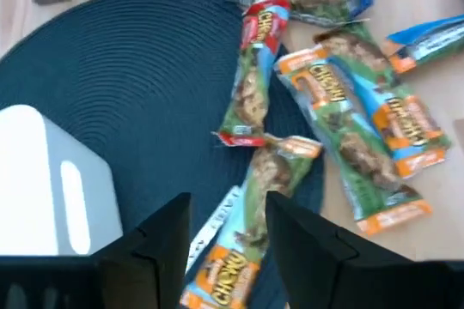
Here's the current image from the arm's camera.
How far does the TCP still need to travel forward to reach the level of the Chewy bar near (387, 202)?
(a) 11 centimeters
(b) 21 centimeters
(c) 5 centimeters
(d) 3 centimeters

(c) 5 centimeters

Tell me the sideways distance I'd have to cover to line up with the Chewy bar near (387, 202).
(a) left 10 centimeters
(b) right 10 centimeters

(b) right 10 centimeters

